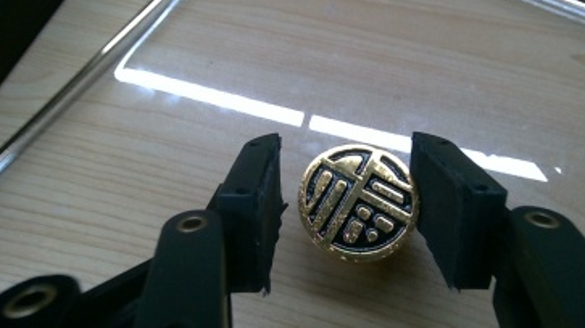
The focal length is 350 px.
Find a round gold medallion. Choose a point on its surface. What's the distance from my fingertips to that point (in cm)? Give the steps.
Where the fingertips would meet: pixel (344, 155), depth ≈ 11.2 cm
Round gold medallion: pixel (358, 203), depth ≈ 8.7 cm
Ahead = object depth - fingertip depth = 8.7 - 11.2 = -2.5 cm
Right of the fingertips ≈ 0.1 cm
Down from the fingertips ≈ 1.0 cm
Total distance = √(ahead² + right² + down²) = √((-2.5)² + 0.1² + 1.0²) = 2.7 cm
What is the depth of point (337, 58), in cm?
14.7
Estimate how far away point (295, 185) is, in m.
0.121
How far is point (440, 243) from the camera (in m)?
0.078
